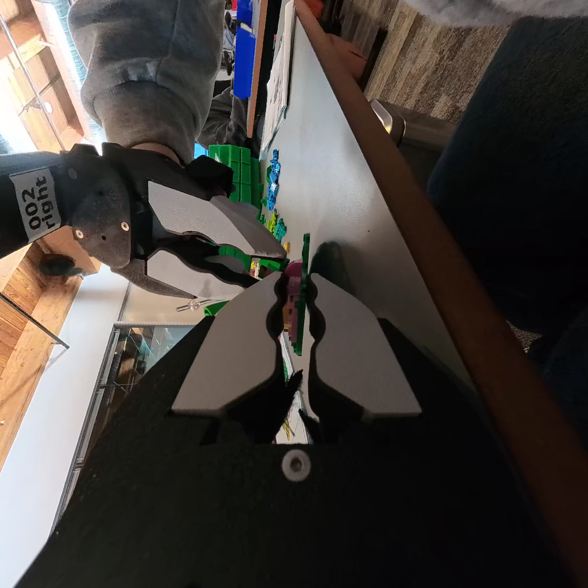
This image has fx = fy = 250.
How far is the pink bricks seen at (293,285) from me, looking through this camera?
13.2 centimeters from the camera.
the depth at pixel (401,356)?
Pixel (401,356) sits about 7.9 centimeters away.
How far are pixel (383,46) and the pink bricks seen at (293,285) from each other?
Just about 182.0 centimeters.
Depth check: which is nearer the camera, pixel (521,570) or pixel (75,449)?
Pretty sure it's pixel (521,570).
How far away does pixel (113,347) sit from the point where this was shot?
Maybe 382.1 centimeters.
distance from camera to pixel (103,80)?
18.6 centimeters from the camera.
